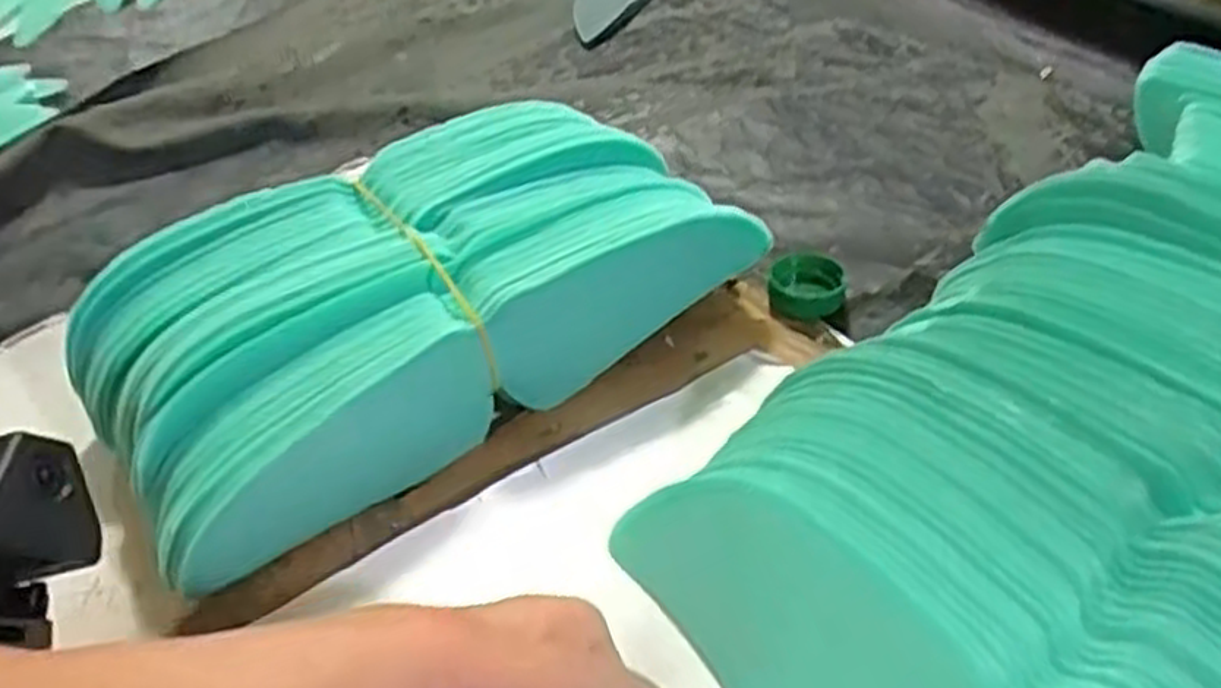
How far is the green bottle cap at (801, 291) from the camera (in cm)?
43.5
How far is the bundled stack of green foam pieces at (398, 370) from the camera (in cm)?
39.9
